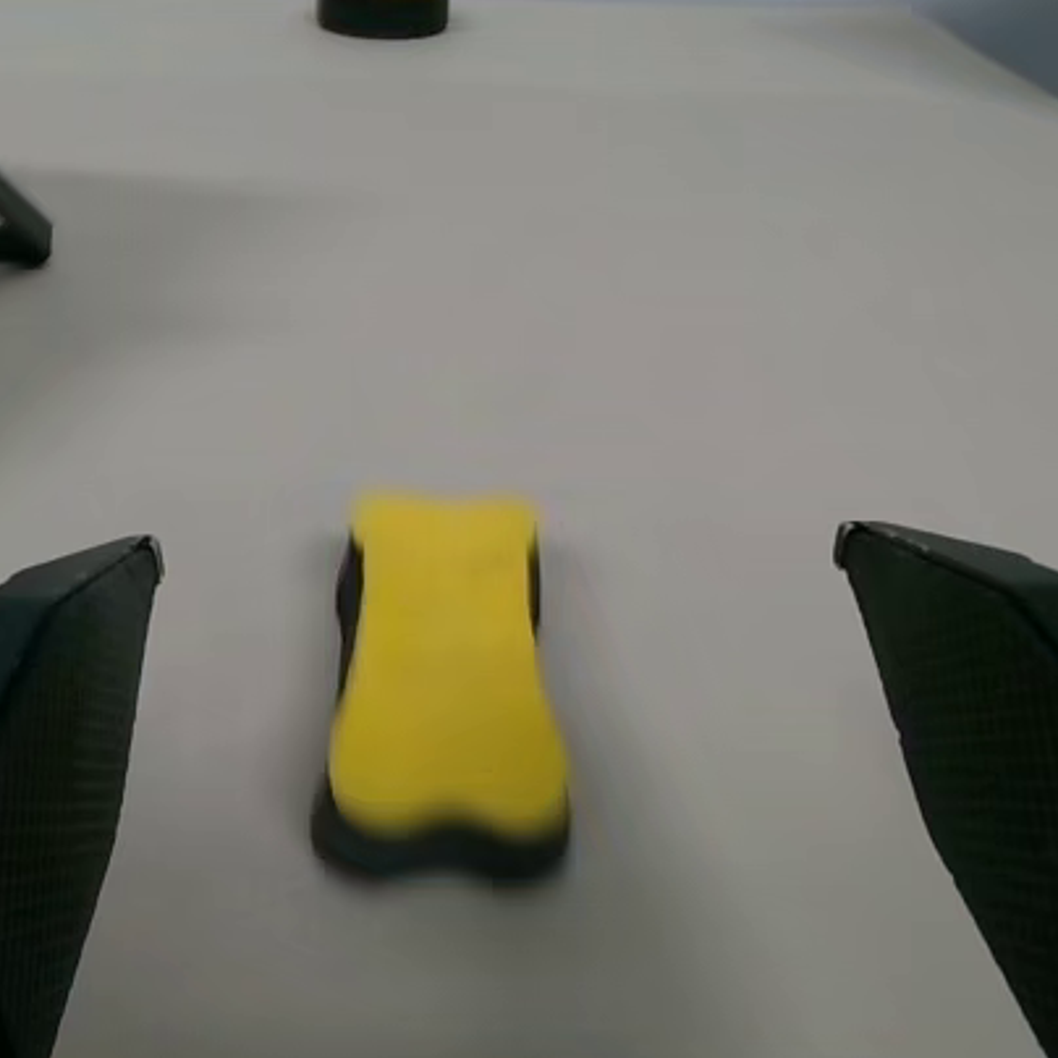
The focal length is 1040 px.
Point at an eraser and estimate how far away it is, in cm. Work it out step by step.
Pixel: (449, 676)
Opposite edges: (339, 685), (546, 689)
Size in pixels = √((546 − 339)² + (689 − 685)²) = 207 px
True size ≈ 3.3 cm
Depth = focal length × true size / size in pixels = 1040 × 3.3 / 207 = 16.6 cm
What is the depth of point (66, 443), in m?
0.236
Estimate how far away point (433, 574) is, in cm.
18.1
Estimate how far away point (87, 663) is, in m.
0.081
